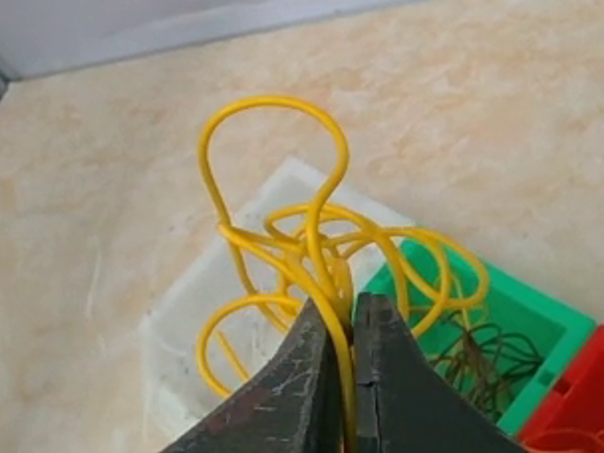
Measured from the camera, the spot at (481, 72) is 25 inches away.
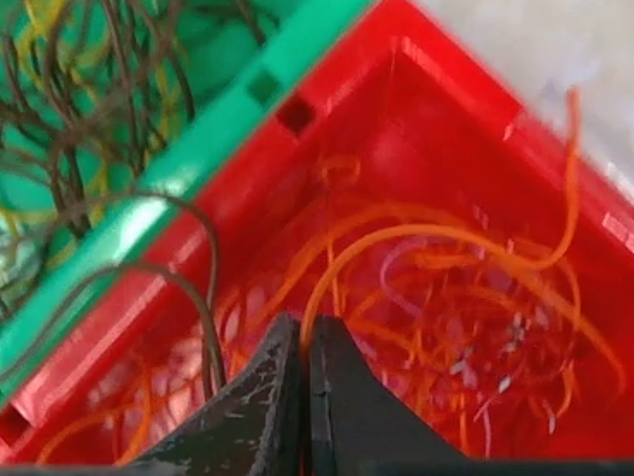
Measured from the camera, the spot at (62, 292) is 6 inches away.
